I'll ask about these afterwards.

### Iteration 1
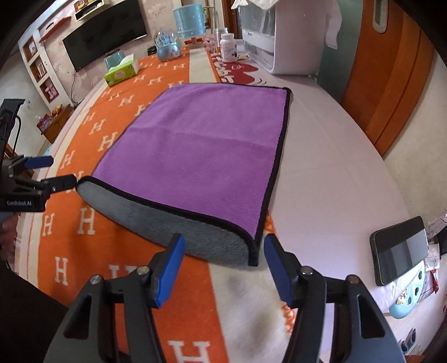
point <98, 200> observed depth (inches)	7.8

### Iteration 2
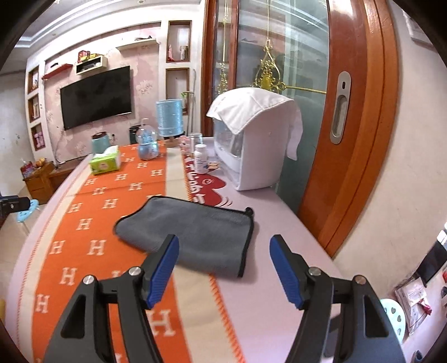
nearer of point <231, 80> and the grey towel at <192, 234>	grey towel at <192, 234>
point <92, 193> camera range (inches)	18.9
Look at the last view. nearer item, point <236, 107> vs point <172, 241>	point <172, 241>
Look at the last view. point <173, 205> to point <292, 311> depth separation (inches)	8.4
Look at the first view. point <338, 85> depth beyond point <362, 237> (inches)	5.9
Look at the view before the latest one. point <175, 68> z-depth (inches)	17.7
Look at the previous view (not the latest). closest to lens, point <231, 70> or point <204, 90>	point <204, 90>
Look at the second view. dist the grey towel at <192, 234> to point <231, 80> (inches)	31.9
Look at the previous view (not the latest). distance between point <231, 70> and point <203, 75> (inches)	3.2
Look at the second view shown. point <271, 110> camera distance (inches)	14.4
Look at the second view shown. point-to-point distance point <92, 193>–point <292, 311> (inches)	26.6
